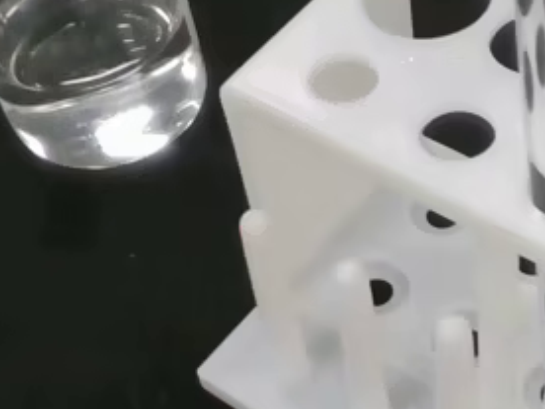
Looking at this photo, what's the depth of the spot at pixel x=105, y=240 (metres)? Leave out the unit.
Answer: 0.366
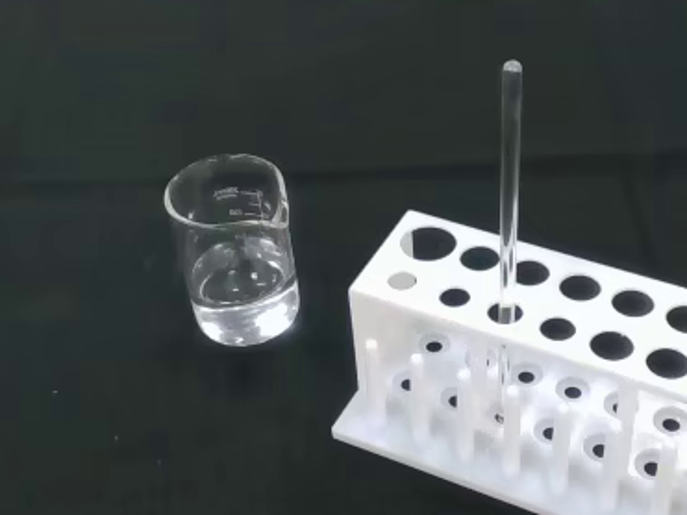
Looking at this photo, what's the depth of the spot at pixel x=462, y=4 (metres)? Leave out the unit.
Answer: 0.972
